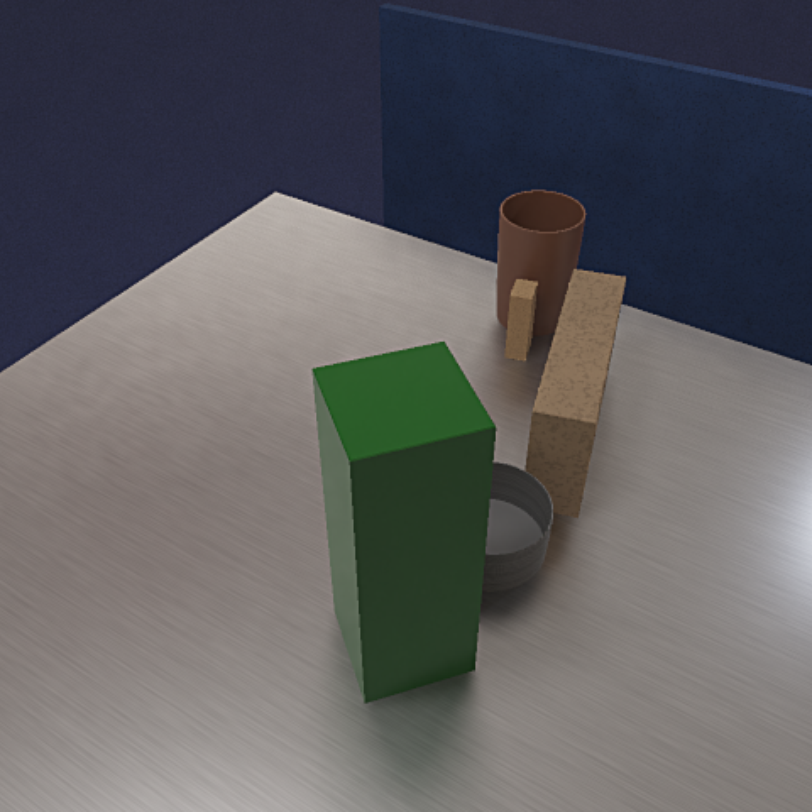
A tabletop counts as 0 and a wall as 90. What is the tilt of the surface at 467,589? approx. 90 deg
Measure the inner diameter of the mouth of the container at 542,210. approx. 8.3 centimeters
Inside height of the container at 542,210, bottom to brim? approx. 12.9 centimeters
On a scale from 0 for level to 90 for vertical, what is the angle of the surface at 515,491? approx. 88 deg
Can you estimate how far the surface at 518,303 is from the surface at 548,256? approx. 5.8 centimeters
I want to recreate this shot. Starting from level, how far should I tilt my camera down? approx. 41 deg
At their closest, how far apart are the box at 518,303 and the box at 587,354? approx. 3.5 centimeters
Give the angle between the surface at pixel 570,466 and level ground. approx. 90 deg
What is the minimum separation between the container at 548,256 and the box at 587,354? approx. 4.0 centimeters
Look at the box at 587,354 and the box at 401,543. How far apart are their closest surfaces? approx. 11.4 centimeters
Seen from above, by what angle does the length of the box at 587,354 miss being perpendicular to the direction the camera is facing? approx. 73 deg
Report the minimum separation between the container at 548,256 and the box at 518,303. approx. 1.0 centimeters
